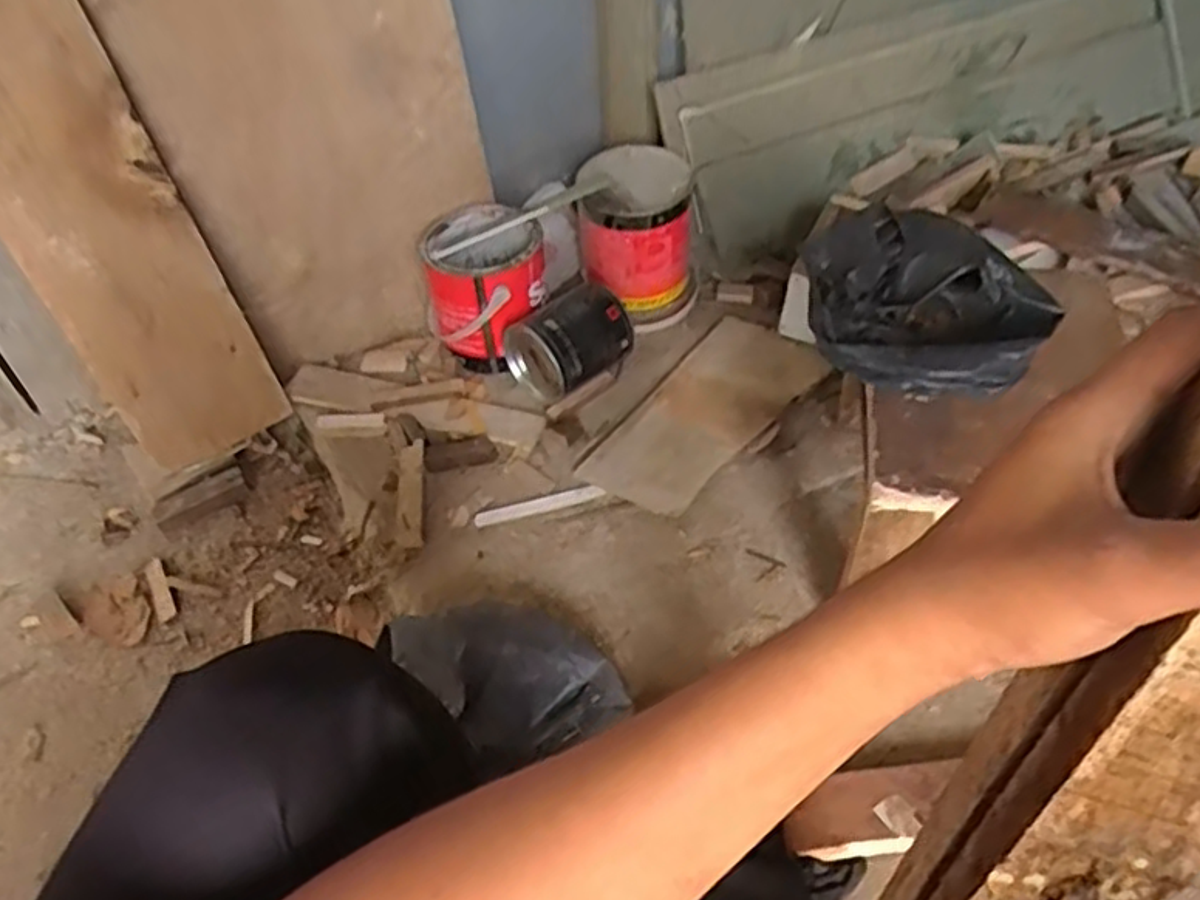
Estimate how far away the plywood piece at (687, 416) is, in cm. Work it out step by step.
Opposite edges: (781, 336), (620, 499)
Physical span ~ 27.7 cm
Apparent span = sqrt((781 - 620)**2 + (499 - 336)**2) = 229 px
Focal length ~ 880 px
Depth = focal length * physical span / apparent span = 880 * 27.7 / 229 = 106.4 cm
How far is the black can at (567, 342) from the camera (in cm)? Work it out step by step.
Opposite edges: (512, 375), (625, 310)
Physical span ~ 16.4 cm
Apparent span = sqrt((625 - 512)**2 + (375 - 310)**2) = 130 px
Depth = focal length * physical span / apparent span = 880 * 16.4 / 130 = 111.0 cm
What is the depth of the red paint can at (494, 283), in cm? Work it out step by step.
Opposite edges: (484, 203), (484, 372)
Physical span ~ 21.8 cm
Apparent span = 372 - 203 = 169 px
Depth = focal length * physical span / apparent span = 880 * 21.8 / 169 = 113.5 cm
